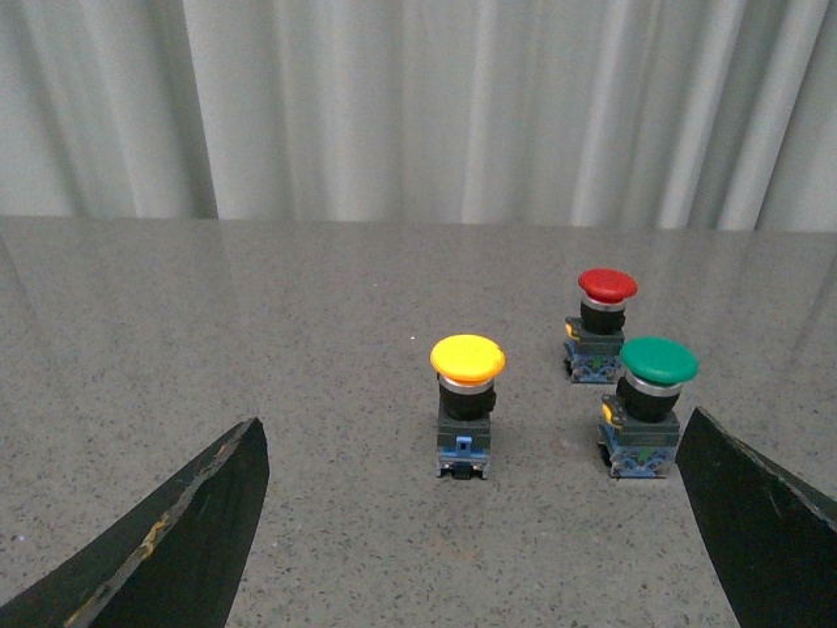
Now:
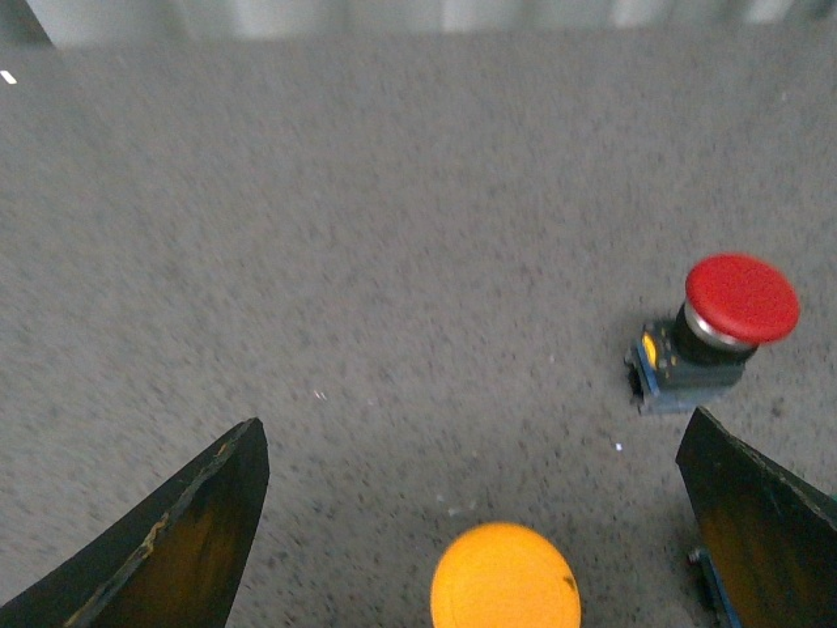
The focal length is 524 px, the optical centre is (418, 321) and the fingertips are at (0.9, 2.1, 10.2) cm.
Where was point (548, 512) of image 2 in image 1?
[508, 419]
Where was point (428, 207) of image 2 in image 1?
[444, 293]
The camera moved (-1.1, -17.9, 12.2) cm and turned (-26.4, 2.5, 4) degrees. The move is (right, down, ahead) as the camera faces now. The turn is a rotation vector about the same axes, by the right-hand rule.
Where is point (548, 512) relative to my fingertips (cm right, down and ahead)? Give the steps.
Same point in image 1: (508, 419)
Lens distortion: small
Corrected for the turn = (508, 419) rotated by (26.4, -2.5, -4) degrees = (484, 167)
Shift in y = 167 − 512 = -345 px
Pixels from centre = 167 − 321 = -154 px
Depth = (focal length × move down − pixels from centre × move ahead) / shift = (524 × (-17.9) − (-154) × 12.2) / (-345) = (-9379.6 − (-1878.8)) / (-345) = -7500.8 / (-345) = 21.7 cm
Right of the camera = (x − centre x) × depth / focal length = (548 − 418) × 21.7 / 524 = 5.4 cm
Down from the camera = (y − centre y) × depth / focal length = (512 − 321) × 21.7 / 524 = 7.9 cm
Offset = (right, down, depth) − fingertips = (5.4, 7.9, 21.7) − (0.9, 2.1, 10.2) = (4.5, 5.8, 11.5) cm
Is that point where the fingertips would close? no
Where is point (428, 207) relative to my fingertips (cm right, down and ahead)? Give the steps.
Same point in image 1: (444, 293)
Lens distortion: small
Corrected for the turn = (444, 293) rotated by (26.4, -2.5, -4) degrees = (411, 24)
Shift in y = 24 − 207 = -183 px
Pixels from centre = 24 − 321 = -297 px
Depth = (focal length × move down − pixels from centre × move ahead) / shift = (524 × (-17.9) − (-297) × 12.2) / (-183) = (-9379.6 − (-3623.4)) / (-183) = -5756.2 / (-183) = 31.5 cm
Right of the camera = (x − centre x) × depth / focal length = (428 − 418) × 31.5 / 524 = 0.6 cm
Down from the camera = (y − centre y) × depth / focal length = (207 − 321) × 31.5 / 524 = -6.9 cm
Offset = (right, down, depth) − fingertips = (0.6, -6.9, 31.5) − (0.9, 2.1, 10.2) = (-0.3, -9.0, 21.3) cm
Is that point where the fingertips would close? no
